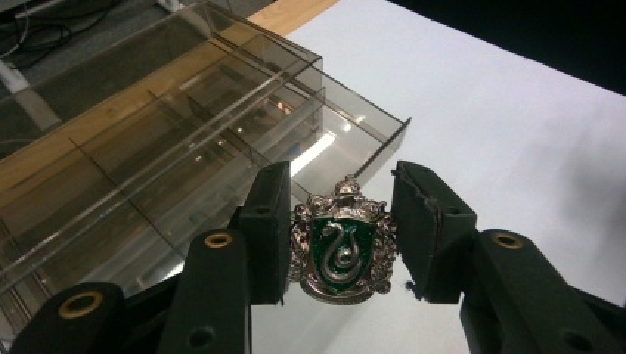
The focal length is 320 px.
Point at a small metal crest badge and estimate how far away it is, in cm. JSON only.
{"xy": [341, 224], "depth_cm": 8.3}
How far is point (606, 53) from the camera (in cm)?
39.3
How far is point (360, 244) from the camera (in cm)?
8.4
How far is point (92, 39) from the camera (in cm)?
157.6
